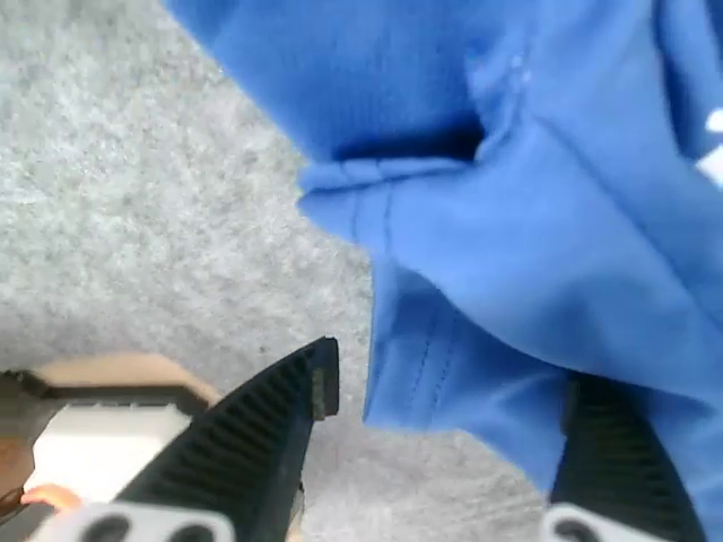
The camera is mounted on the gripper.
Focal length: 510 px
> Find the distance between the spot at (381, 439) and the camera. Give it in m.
0.182m.
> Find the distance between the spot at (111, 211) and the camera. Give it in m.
0.142m.
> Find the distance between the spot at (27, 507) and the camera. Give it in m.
0.201m.
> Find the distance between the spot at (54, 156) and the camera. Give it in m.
0.133m.
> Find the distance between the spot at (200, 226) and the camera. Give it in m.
0.141m.
